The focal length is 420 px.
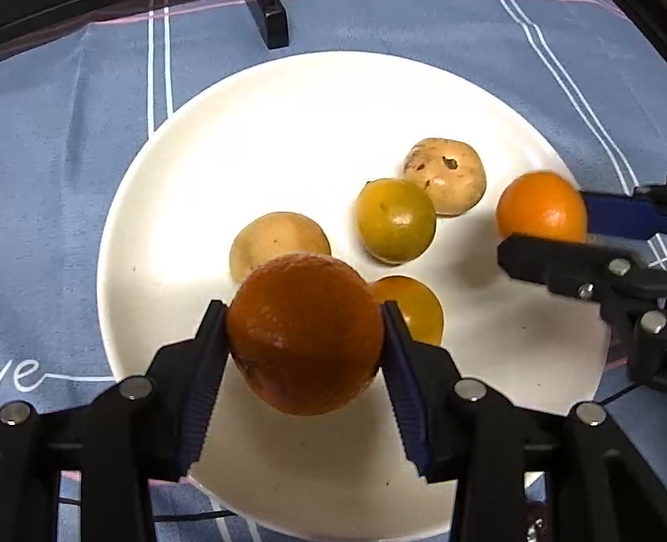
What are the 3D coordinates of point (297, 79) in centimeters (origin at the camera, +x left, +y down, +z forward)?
(2.0, -10.9, 22.1)

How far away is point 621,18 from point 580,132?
0.861 feet

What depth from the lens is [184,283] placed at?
190 millimetres

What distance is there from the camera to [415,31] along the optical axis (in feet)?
0.910

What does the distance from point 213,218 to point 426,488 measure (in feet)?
0.543

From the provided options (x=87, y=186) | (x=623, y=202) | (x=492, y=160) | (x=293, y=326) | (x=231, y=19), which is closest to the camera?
(x=293, y=326)

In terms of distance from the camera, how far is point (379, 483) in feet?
0.552

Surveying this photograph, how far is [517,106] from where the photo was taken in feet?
0.856

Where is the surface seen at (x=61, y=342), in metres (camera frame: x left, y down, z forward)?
(0.136, 0.042, 0.179)

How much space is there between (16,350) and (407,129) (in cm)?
25.0

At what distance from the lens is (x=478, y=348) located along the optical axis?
20.1 cm

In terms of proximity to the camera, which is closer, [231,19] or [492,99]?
[492,99]

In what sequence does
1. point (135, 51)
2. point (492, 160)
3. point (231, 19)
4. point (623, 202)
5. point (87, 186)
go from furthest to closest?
1. point (231, 19)
2. point (135, 51)
3. point (492, 160)
4. point (87, 186)
5. point (623, 202)

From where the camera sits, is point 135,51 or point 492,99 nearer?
point 492,99

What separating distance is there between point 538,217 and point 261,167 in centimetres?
14.2

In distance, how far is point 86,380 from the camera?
17.6 cm

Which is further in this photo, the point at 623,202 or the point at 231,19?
the point at 231,19

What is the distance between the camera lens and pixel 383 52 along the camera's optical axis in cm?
27.0

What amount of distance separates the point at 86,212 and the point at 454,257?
204 mm

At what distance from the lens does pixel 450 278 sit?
0.697 feet

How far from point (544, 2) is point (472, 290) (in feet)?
1.041

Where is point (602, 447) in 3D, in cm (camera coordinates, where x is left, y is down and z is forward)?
(-4.8, 3.3, 5.8)

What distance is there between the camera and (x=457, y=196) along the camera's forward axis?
0.202 m
